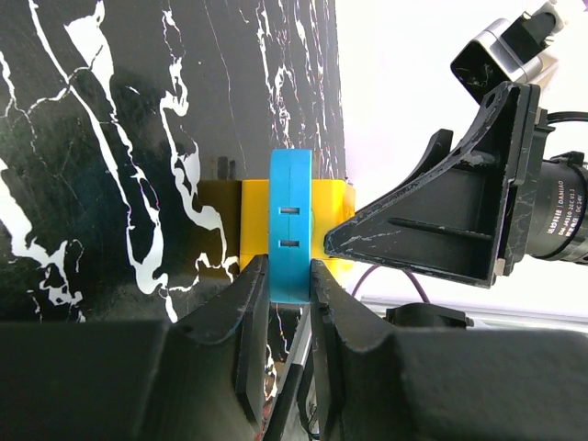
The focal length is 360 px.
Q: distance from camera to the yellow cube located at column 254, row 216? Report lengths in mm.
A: 205 mm
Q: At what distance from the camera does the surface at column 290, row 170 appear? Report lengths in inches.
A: 5.5 in
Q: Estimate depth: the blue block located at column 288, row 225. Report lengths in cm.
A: 13.7 cm
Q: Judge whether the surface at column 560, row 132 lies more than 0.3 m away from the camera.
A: yes
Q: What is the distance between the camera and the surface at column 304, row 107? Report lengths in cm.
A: 33.1 cm
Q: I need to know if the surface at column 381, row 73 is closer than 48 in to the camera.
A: yes
